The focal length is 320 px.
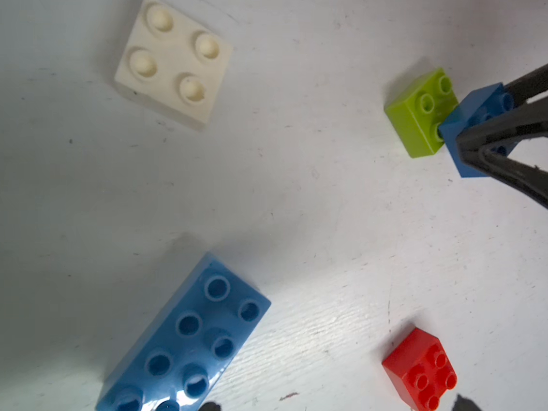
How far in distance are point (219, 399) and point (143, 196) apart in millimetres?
92

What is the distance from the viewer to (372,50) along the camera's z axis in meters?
0.174

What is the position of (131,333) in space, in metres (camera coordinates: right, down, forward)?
(-0.057, 0.050, 0.144)

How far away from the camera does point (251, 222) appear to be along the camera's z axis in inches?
6.17

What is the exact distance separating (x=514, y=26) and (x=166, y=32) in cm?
22.4

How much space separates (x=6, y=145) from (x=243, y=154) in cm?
8.0

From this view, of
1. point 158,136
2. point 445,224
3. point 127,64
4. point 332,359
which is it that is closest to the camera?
point 127,64

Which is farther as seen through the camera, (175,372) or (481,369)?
(481,369)

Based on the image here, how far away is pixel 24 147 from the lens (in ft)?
0.447

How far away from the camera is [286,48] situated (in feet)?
0.529

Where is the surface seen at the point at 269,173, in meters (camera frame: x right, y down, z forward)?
(-0.001, -0.014, 0.159)

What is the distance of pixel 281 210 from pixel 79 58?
3.63 inches

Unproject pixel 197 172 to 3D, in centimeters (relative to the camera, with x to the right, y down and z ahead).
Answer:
(-3.1, -1.2, 15.1)

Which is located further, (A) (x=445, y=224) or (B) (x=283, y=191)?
(A) (x=445, y=224)

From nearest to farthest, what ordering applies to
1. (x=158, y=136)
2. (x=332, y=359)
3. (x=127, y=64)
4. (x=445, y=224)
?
(x=127, y=64), (x=158, y=136), (x=332, y=359), (x=445, y=224)

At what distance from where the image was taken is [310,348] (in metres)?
0.165

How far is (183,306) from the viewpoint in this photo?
0.427 ft

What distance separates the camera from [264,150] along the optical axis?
158 millimetres

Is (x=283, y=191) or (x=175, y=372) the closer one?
(x=175, y=372)

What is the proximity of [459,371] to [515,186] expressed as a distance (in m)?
0.134

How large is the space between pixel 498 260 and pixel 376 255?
0.107 metres

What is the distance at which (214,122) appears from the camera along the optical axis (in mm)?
153

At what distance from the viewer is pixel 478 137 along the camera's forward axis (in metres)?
0.134
